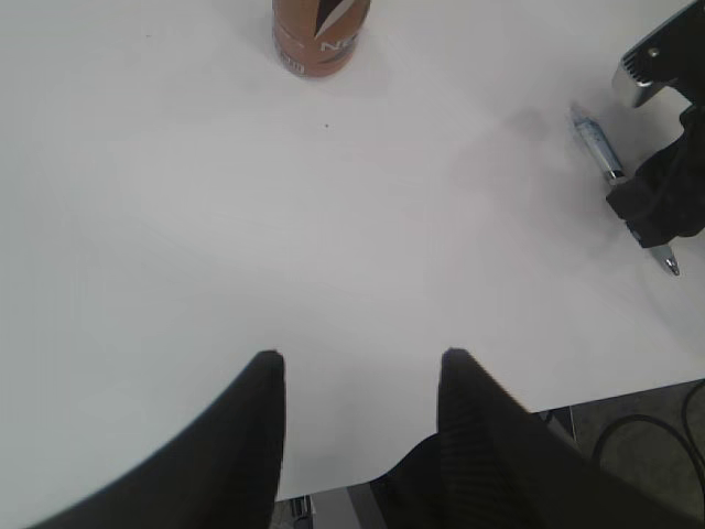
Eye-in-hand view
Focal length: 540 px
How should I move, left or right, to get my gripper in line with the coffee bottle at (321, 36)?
Left.
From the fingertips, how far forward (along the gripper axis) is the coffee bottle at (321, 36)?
Roughly 230 mm.
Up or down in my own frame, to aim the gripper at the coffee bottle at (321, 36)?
Up.
